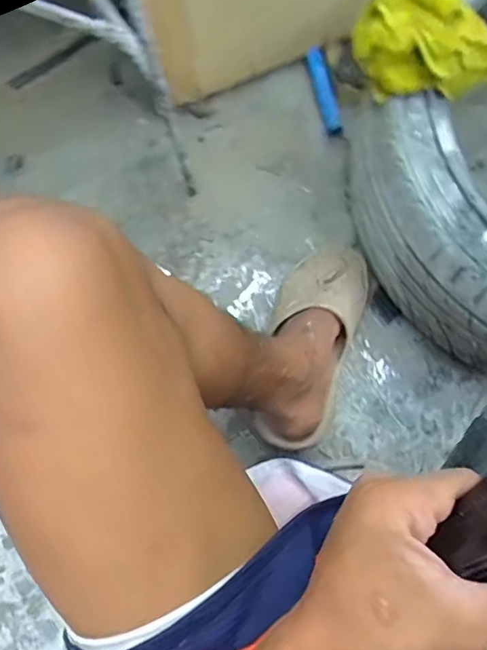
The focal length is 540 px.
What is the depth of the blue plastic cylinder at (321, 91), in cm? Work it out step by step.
Endpoints: (312, 47), (336, 135)
Actual span ≈ 14.4 cm
Span in the image = √((336 - 312)² + (135 - 47)²) = 91 px
Distance from the camera = focal length × actual span / span in the image = 540 × 14.4 / 91 = 85.5 cm
